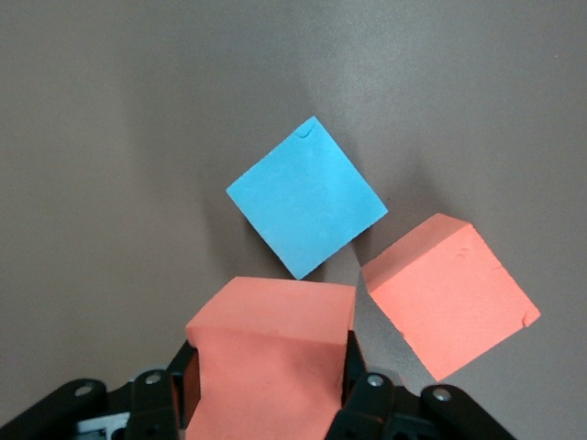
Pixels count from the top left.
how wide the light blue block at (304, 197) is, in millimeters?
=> 58 millimeters
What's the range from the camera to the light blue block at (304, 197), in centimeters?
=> 18.0 centimeters
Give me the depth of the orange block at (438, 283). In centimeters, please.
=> 17.7 centimeters
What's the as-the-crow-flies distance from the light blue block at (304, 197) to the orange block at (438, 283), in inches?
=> 3.1 inches
